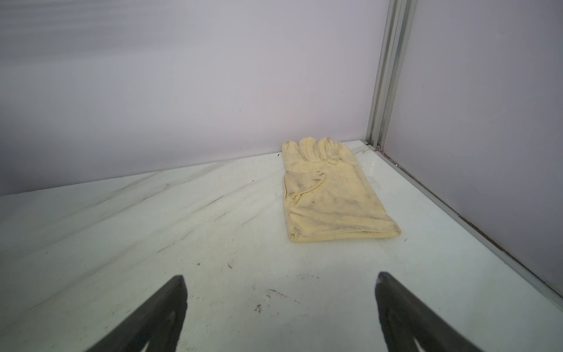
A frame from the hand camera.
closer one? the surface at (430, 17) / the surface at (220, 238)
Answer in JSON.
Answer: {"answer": "surface at (220, 238)"}
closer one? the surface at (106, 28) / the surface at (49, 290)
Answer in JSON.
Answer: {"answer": "surface at (49, 290)"}
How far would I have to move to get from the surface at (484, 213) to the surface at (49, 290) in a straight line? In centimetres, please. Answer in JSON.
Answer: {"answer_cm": 54.2}
